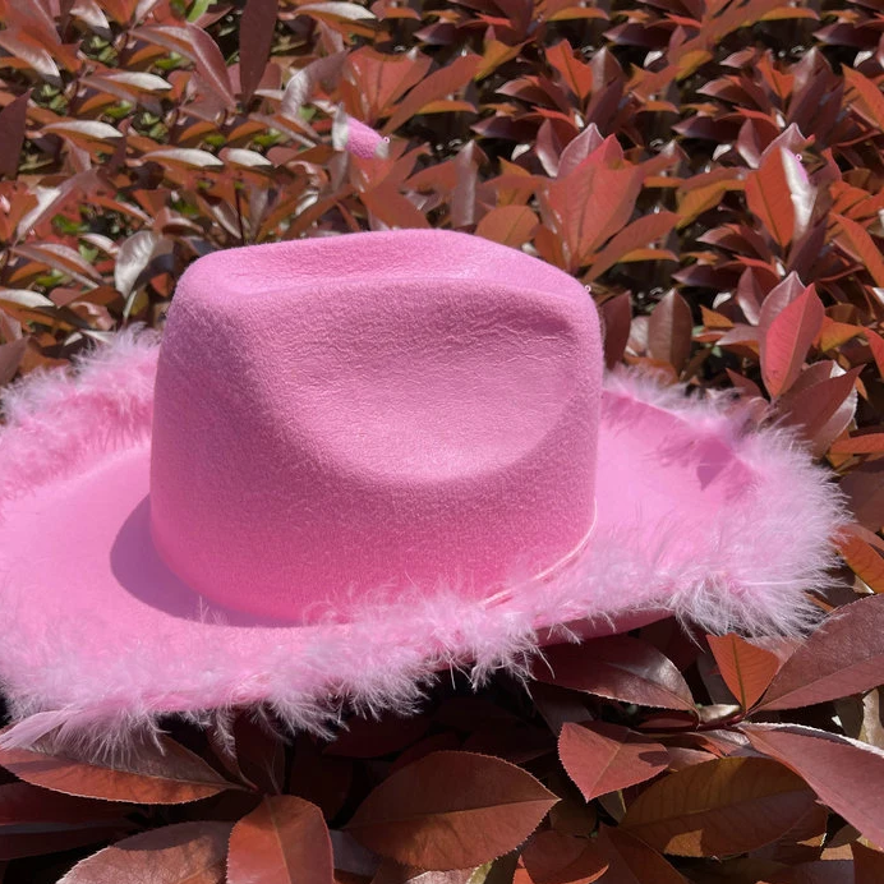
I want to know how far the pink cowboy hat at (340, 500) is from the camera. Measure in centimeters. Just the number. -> 58.9
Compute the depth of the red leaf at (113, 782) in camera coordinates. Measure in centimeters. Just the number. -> 54.1
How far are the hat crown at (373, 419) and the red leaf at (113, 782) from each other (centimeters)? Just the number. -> 18.0
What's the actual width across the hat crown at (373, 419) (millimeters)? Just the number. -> 189
